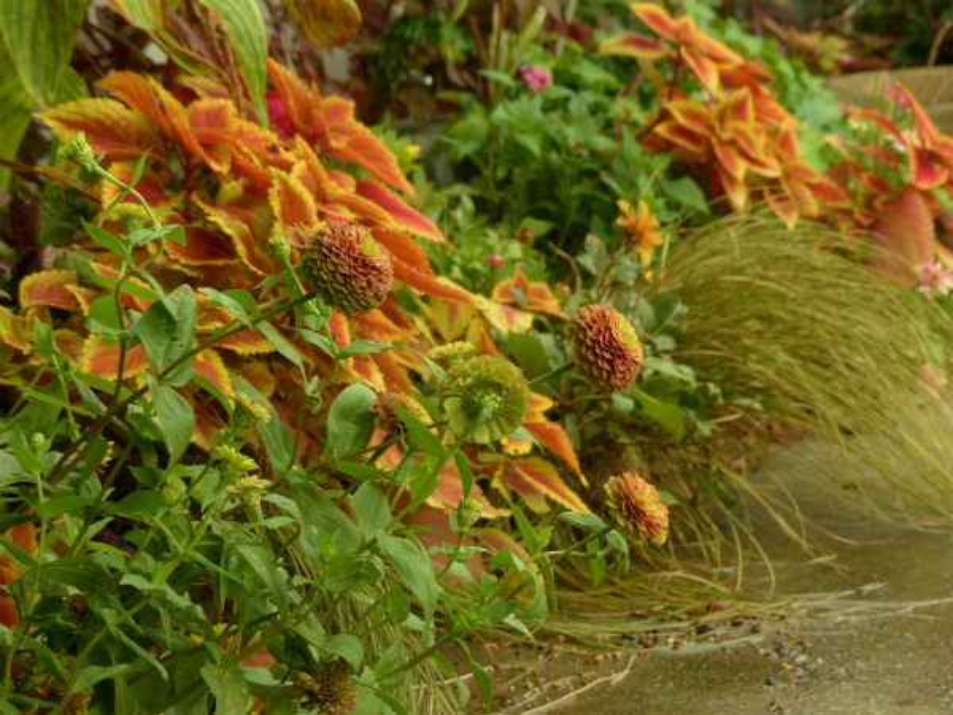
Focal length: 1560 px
Need depth of the orange coleus leaf at (170, 115) from the camera. In centimetres, please. Answer: 106.2 cm.
How far away does the red leaf at (105, 127) sit from the point where this was shot (centimetres)? Answer: 108.1 cm.
How far is the orange coleus leaf at (170, 115) from the green leaf at (169, 334) (centimetres)? Answer: 33.8 cm.
When you look at this picture and think about how far things are from the camera, which would you say is nearer, the point at (785, 402) or the point at (232, 151)? Answer: The point at (232, 151).
Estimate the real-world distance between the point at (875, 558) and the red leaf at (105, 127). In centimetres, please. Answer: 76.1 cm.
What is the distance between the camera and the green leaf at (169, 334) (centimetres)? Answer: 76.7 cm.
